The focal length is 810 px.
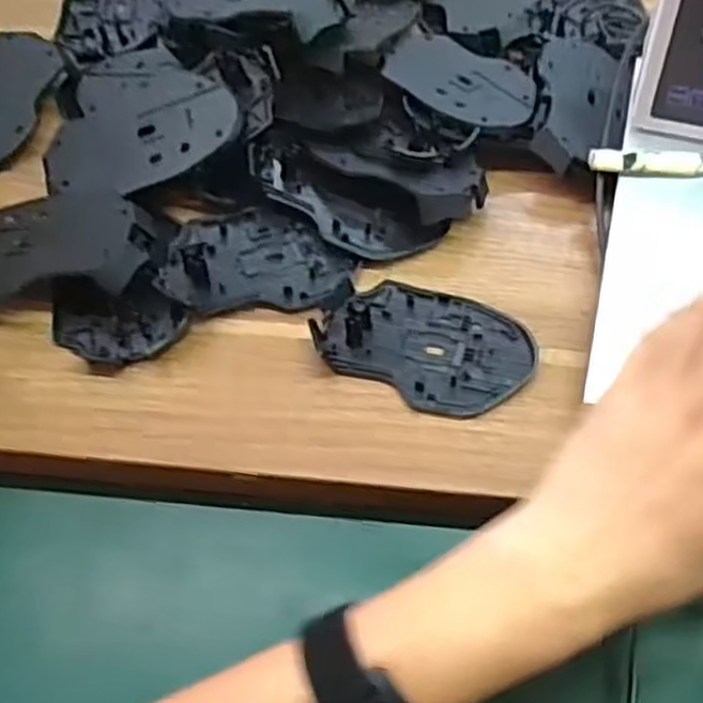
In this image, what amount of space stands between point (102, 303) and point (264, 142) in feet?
0.436

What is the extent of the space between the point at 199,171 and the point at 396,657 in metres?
0.321

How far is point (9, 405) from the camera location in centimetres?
43.9

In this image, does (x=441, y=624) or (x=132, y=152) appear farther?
(x=132, y=152)

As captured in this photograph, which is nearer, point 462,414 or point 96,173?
point 462,414

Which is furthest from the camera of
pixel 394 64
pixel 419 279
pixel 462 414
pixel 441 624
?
pixel 394 64

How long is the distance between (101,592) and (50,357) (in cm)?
12.4

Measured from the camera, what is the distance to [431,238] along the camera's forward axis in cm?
47.8

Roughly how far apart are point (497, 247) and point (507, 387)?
0.330 feet

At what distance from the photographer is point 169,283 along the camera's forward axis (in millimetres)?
463

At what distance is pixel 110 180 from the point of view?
0.494m

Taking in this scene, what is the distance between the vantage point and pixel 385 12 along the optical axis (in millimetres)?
590

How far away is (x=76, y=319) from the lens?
1.511 ft

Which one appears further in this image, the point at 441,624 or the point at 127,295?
the point at 127,295

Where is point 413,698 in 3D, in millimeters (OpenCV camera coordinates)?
(22, 124, 276)

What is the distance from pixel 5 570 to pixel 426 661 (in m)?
0.233

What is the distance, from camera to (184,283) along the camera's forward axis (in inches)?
18.34

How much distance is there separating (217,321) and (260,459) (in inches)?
3.46

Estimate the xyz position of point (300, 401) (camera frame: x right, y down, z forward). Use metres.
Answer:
(-0.024, 0.028, 0.423)

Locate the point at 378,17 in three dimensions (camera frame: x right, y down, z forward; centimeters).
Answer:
(2.3, -22.0, 58.3)

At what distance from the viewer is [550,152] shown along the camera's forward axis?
0.489 metres

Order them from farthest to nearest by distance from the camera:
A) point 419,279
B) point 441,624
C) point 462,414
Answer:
point 419,279 → point 462,414 → point 441,624

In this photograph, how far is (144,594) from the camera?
1.319 ft
